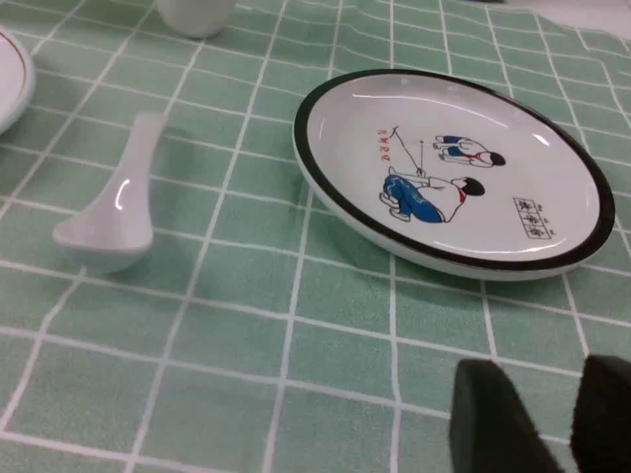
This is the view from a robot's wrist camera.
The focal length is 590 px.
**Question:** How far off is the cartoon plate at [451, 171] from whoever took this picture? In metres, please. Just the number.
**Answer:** 0.378

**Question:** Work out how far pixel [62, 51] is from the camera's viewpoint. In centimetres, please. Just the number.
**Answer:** 40.5

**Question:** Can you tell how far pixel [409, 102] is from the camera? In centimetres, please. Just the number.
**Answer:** 42.1

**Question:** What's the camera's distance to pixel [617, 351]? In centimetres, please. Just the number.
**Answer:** 29.7

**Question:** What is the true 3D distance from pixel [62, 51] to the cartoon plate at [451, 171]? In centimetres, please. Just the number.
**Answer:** 26.9

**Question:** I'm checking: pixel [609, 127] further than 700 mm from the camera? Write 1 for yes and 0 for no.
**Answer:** 0

